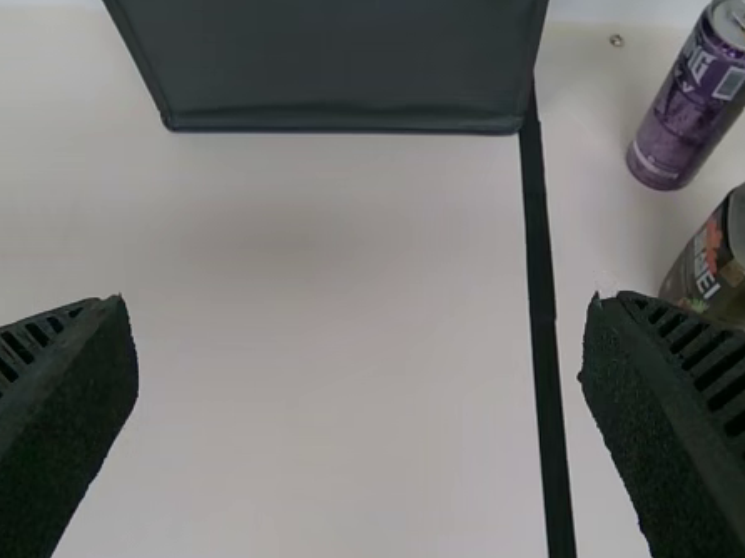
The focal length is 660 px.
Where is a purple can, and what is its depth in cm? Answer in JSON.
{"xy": [742, 37], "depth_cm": 39.5}
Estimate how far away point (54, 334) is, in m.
0.099
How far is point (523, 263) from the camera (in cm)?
49.2
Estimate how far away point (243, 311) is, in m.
0.469
